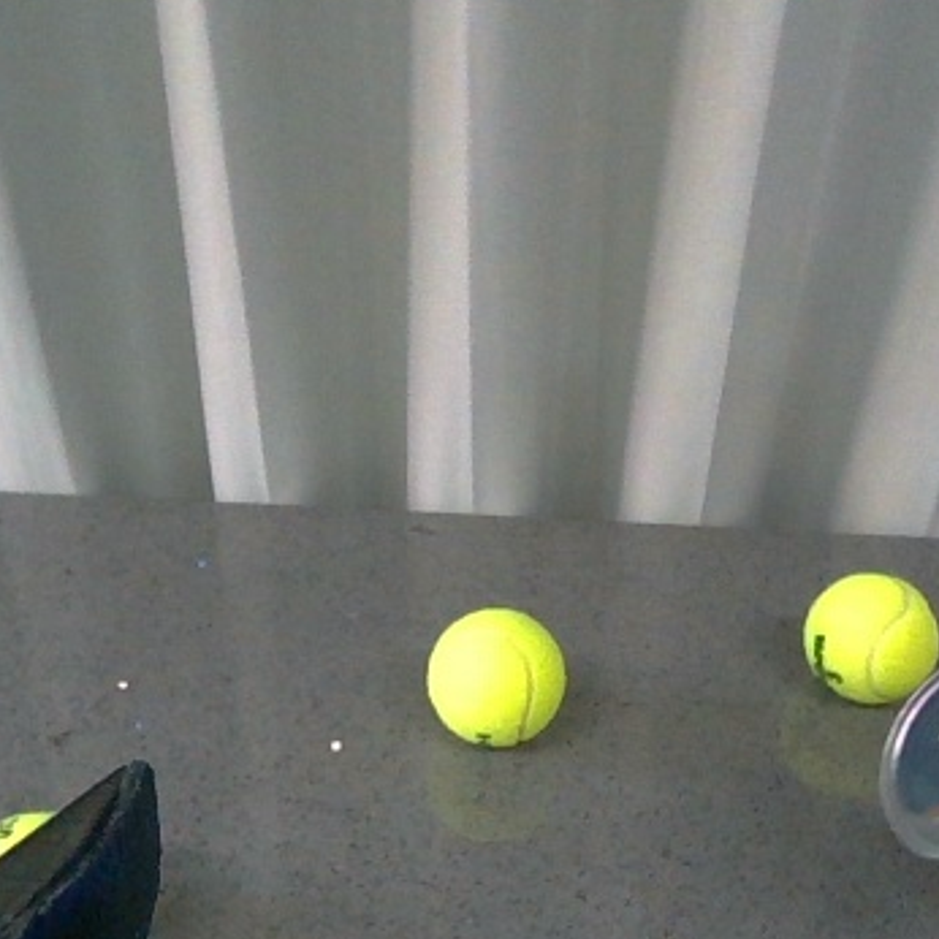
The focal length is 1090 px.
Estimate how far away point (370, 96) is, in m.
0.614
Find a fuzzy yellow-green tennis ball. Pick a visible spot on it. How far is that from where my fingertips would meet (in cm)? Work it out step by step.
Where the fingertips would meet: at (588, 811), depth ≈ 10.2 cm
Fuzzy yellow-green tennis ball: at (497, 668), depth ≈ 50.9 cm
Forward = object depth - fingertip depth = 50.9 - 10.2 = 40.7 cm
Right of the fingertips ≈ -0.7 cm
Down from the fingertips ≈ 1.9 cm
Distance = sqrt(forward^2 + right^2 + down^2) = sqrt(40.7^2 + (-0.7)^2 + 1.9^2) = 40.8 cm
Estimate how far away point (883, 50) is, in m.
0.601
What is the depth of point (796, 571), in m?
0.705
